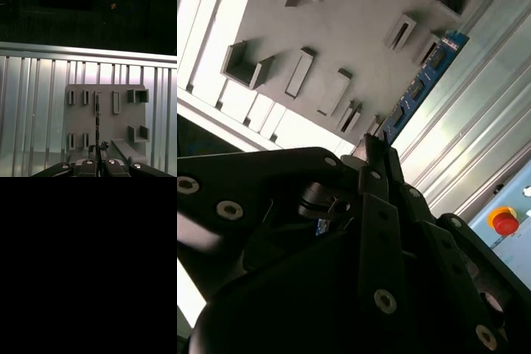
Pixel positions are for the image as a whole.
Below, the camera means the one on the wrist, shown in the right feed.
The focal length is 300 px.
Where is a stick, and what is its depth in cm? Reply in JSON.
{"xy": [422, 79], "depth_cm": 15.8}
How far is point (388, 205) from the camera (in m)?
0.104
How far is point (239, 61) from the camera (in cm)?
34.2
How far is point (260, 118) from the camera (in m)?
0.388
